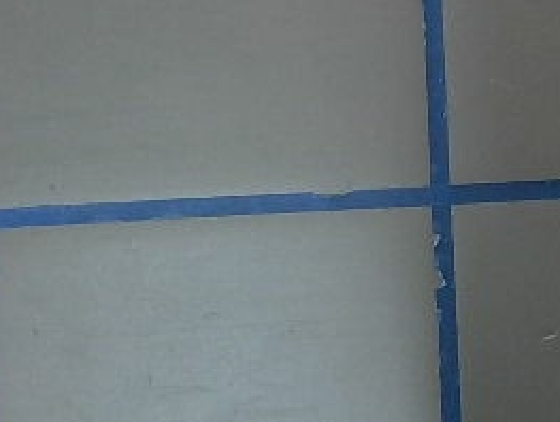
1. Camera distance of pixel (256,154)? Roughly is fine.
50cm
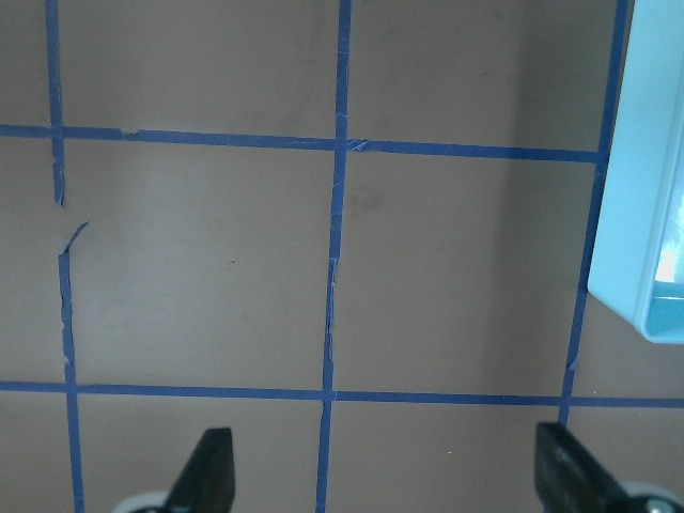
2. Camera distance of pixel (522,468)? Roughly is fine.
51cm
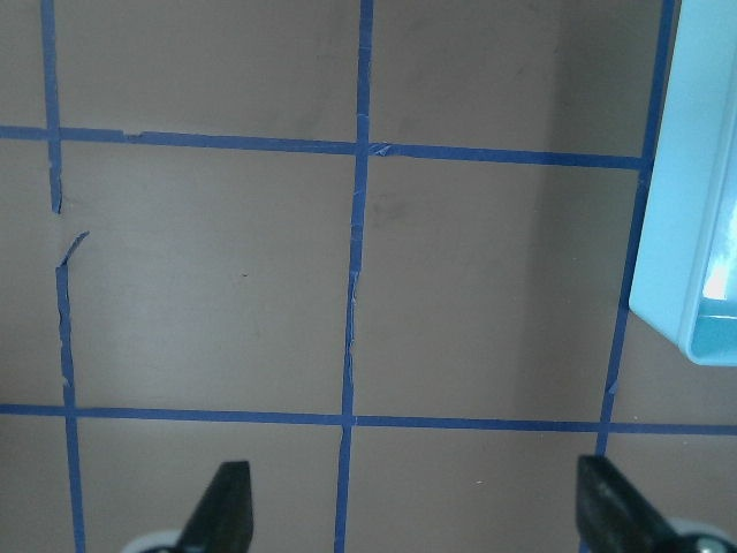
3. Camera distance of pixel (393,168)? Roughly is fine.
44cm
